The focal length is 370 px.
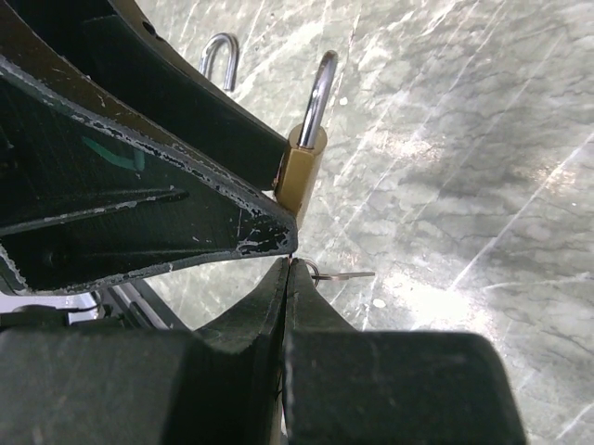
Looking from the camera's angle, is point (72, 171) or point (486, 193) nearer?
point (72, 171)

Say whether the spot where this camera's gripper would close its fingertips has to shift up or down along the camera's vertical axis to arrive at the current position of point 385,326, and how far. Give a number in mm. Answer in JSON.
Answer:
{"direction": "down", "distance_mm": 48}

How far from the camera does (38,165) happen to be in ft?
0.326

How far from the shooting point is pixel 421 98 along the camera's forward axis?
0.220m

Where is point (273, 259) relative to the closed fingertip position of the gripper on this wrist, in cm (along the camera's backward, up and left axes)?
(-15.4, -1.4, 2.0)

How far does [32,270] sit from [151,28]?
0.094 meters

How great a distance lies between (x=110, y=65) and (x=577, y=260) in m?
0.207

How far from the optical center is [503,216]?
7.27 inches

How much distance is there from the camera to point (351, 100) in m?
0.257

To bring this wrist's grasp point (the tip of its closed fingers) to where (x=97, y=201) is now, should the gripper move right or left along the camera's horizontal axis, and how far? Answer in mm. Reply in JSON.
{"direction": "left", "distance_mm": 52}

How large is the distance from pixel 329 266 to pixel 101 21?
0.193m

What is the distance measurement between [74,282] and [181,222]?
0.119 feet

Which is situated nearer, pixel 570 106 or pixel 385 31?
pixel 570 106

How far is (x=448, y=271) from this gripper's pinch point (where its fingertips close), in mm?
101

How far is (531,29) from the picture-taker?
0.181 meters

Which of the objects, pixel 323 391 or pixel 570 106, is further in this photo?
pixel 570 106

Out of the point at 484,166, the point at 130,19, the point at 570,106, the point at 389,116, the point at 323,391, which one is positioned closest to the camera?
the point at 323,391

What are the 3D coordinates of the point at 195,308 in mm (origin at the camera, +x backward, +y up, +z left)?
(-383, -92, 114)

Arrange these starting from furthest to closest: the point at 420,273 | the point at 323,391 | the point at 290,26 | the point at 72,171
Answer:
the point at 290,26 > the point at 420,273 > the point at 72,171 > the point at 323,391

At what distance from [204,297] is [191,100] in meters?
0.277

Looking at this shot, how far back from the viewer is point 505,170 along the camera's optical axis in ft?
0.608

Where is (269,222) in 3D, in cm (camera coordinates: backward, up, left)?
(-10.8, 0.0, 1.0)

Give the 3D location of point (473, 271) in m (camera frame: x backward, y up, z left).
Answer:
(-0.193, -0.027, -0.090)

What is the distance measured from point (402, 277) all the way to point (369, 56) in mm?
150

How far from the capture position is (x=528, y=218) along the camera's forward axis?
0.177m

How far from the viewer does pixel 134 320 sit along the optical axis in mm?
476

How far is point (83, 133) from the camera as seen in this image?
0.309 feet
